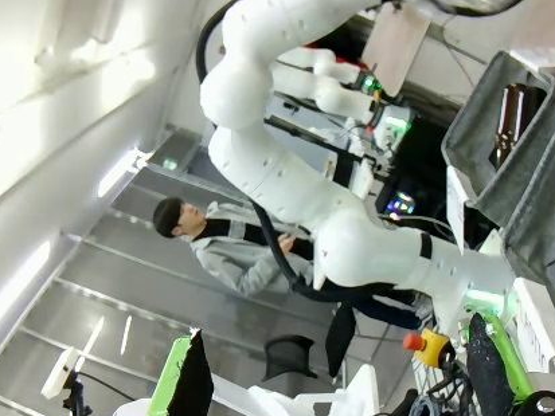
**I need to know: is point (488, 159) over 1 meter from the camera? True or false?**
false

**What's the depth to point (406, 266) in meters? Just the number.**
0.87

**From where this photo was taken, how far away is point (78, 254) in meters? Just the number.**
3.60

